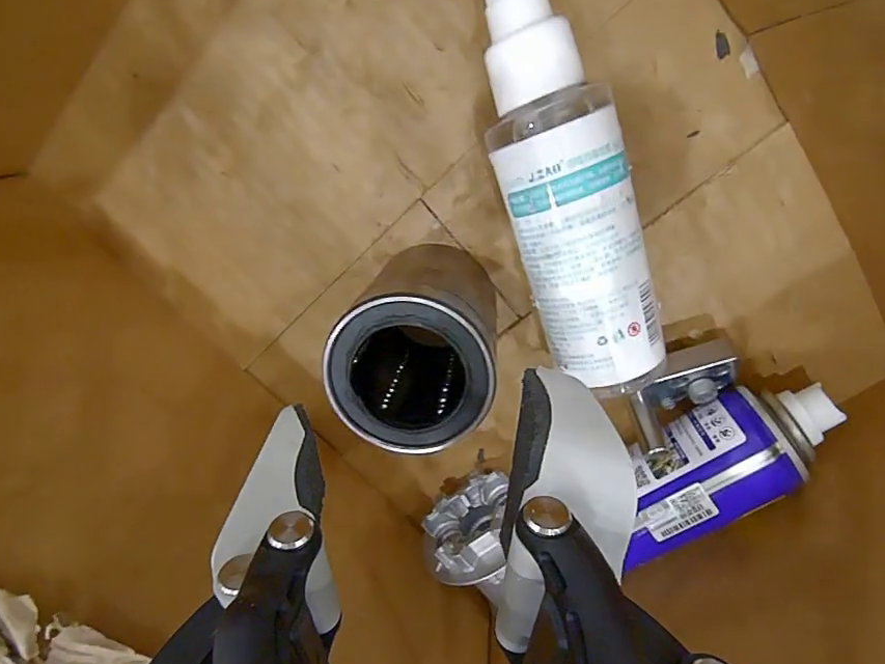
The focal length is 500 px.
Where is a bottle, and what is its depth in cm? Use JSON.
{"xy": [554, 144], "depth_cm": 13.9}
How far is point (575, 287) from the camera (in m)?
0.16
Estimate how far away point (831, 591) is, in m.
0.16
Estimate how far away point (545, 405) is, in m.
0.10
